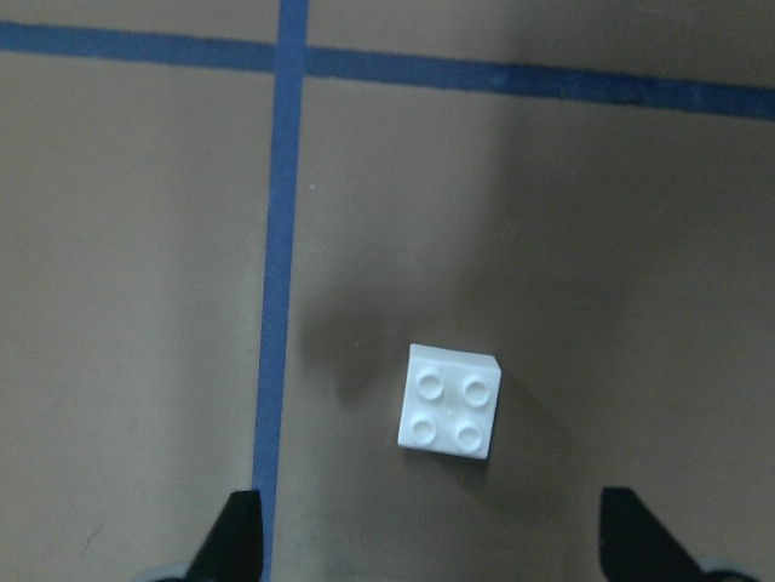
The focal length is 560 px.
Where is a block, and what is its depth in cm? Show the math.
Position in the image: (451, 394)
Edge pixels: (441, 453), (457, 352)
Span in the image = √((457 - 441)² + (453 - 352)²) = 102 px
Real span ≈ 3.5 cm
Depth = focal length × real span / span in the image = 560 × 3.5 / 102 = 19.2 cm
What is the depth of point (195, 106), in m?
0.20
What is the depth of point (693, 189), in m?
0.20
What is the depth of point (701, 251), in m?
0.20
